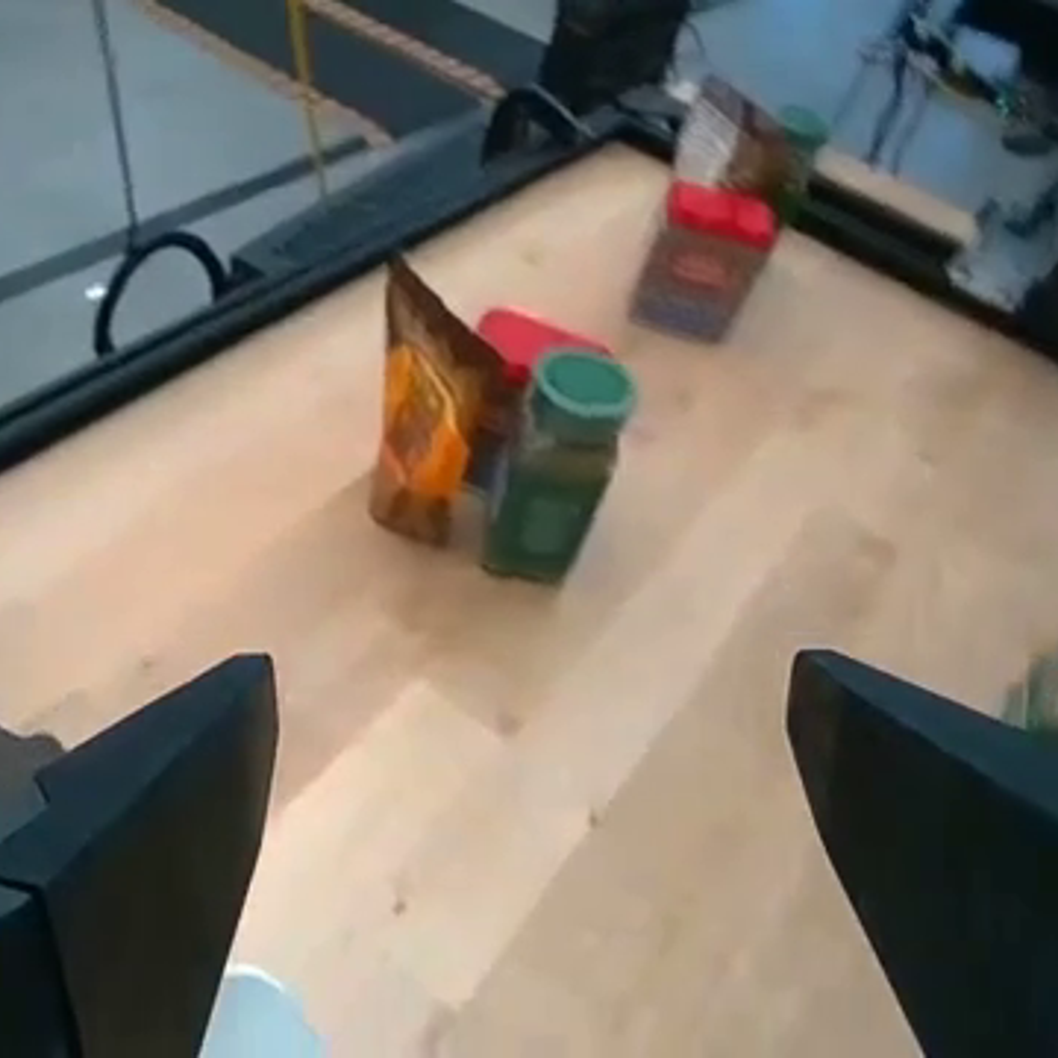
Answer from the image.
how wide the green-lidded jar located at (580, 401) is? Reply in plain English. Just about 4.3 cm.
Could you estimate how far the green-lidded jar located at (580, 401) is from the camera? Reply in plain English. The camera is 37.6 cm from the green-lidded jar located at (580, 401).
